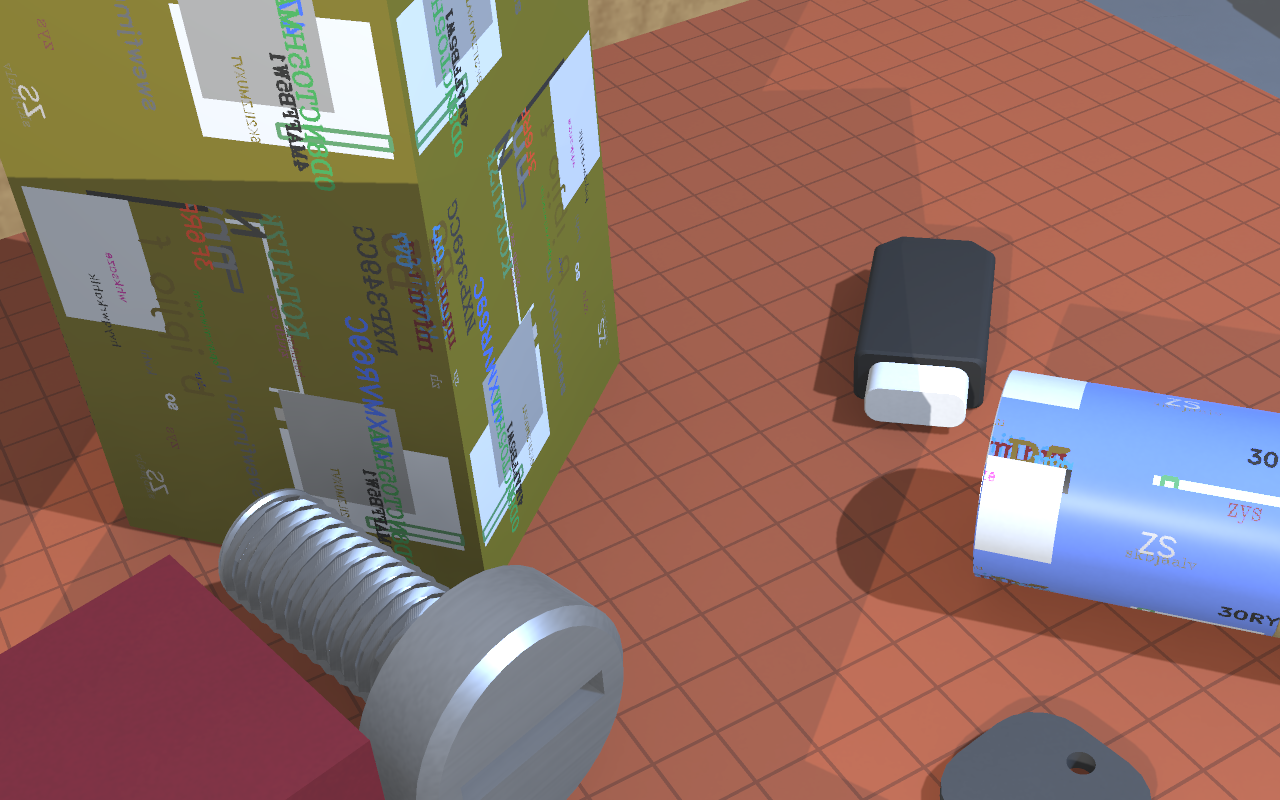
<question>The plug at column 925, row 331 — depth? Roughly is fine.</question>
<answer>about 295 millimetres</answer>
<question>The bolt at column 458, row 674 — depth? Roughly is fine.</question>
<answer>about 205 millimetres</answer>
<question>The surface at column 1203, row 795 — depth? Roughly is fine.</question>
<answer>about 227 millimetres</answer>
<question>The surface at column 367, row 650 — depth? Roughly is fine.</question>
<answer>about 225 millimetres</answer>
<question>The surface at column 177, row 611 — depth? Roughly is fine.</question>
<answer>about 205 millimetres</answer>
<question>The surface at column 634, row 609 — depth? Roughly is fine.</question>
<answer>about 262 millimetres</answer>
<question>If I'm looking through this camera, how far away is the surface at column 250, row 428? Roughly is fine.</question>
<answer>about 258 millimetres</answer>
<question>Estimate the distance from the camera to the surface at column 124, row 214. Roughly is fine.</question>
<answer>about 237 millimetres</answer>
